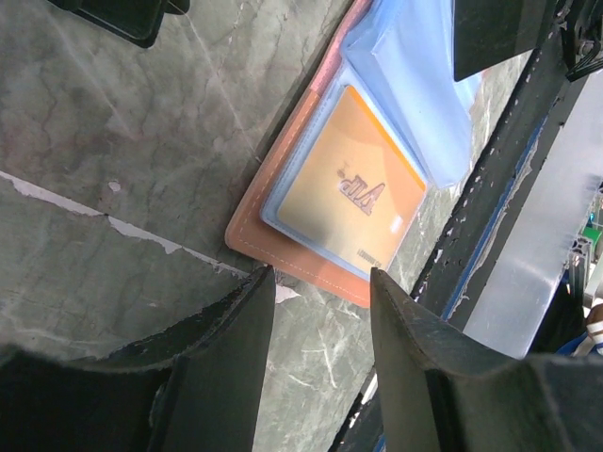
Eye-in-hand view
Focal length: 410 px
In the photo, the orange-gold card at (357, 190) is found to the right of the gripper.
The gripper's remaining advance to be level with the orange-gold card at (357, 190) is 1.4 inches.
